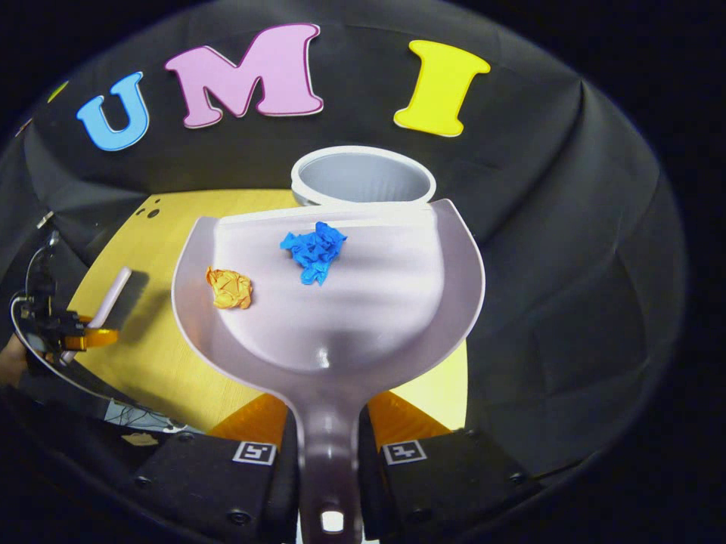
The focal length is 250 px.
what is distance of pixel [466, 249] to the camera
[inches] A rough figure will do. Tell me briefly. 6in from the camera.
what is distance of pixel [462, 397] to the camera
[inches] A rough figure will do. Tell me briefly. 14in from the camera.
what is distance of pixel [344, 318] to the camera
[inches] A rough figure will do. Tell me briefly. 6in from the camera.
what is distance of pixel [390, 300] to the camera
[inches] A rough figure will do. Tell me briefly. 6in from the camera.
what is distance of pixel [138, 387] to the camera
[inches] A rough figure will do. Tell me briefly. 10in from the camera.
what is distance of pixel [410, 180] to the camera
[inches] A rough figure will do. Tell me briefly. 14in from the camera.
